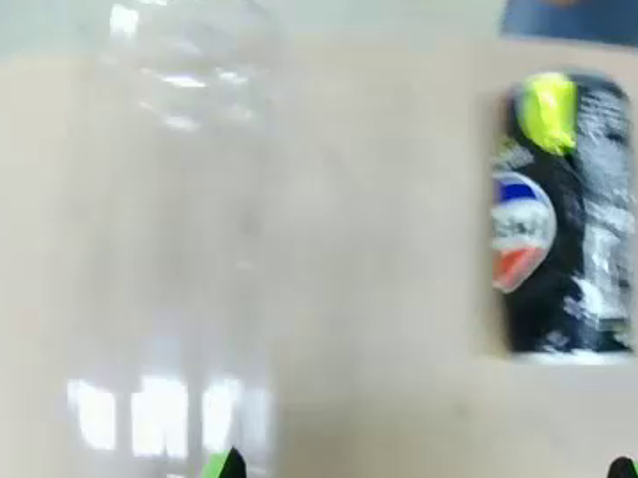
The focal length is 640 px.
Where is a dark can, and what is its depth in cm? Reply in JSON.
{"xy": [562, 165], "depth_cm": 23.0}
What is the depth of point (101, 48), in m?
0.278
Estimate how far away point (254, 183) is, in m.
0.275
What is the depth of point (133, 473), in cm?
26.7
